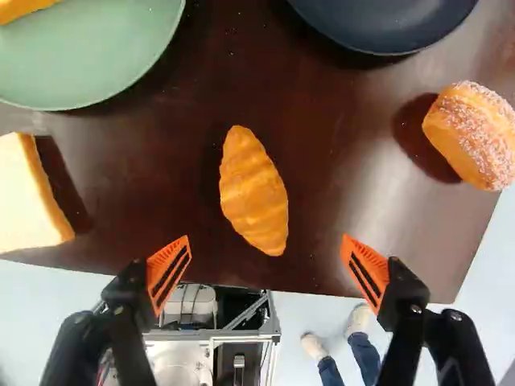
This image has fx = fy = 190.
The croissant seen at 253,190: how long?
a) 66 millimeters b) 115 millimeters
b
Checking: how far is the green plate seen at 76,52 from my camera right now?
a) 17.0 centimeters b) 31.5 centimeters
a
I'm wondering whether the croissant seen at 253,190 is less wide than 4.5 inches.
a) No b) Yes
b
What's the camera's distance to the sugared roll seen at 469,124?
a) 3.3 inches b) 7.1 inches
b
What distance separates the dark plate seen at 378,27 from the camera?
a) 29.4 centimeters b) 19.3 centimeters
b
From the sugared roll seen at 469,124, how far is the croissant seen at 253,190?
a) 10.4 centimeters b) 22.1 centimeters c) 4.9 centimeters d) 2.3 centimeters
b
